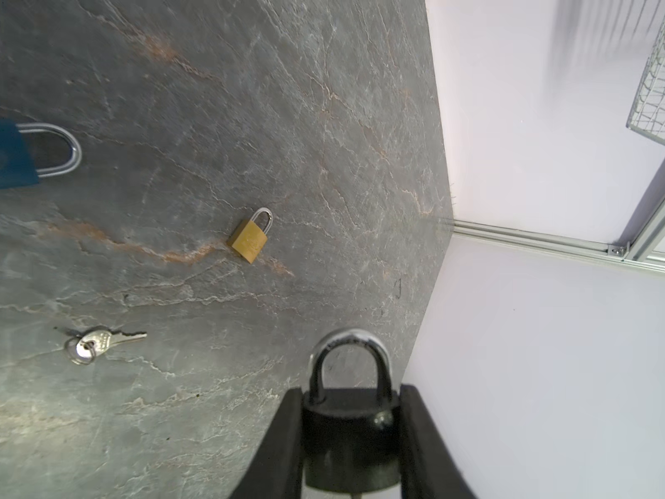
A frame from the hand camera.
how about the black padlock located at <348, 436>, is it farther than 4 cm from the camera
yes
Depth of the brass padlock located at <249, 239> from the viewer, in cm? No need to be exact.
Roughly 22 cm.
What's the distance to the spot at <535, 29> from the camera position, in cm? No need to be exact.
That's 39 cm.
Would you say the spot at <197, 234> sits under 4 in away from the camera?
no
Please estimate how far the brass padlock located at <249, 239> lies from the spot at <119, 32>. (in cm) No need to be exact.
roughly 13 cm
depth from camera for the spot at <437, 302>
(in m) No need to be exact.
The spot at <437, 302> sits about 0.74 m away.
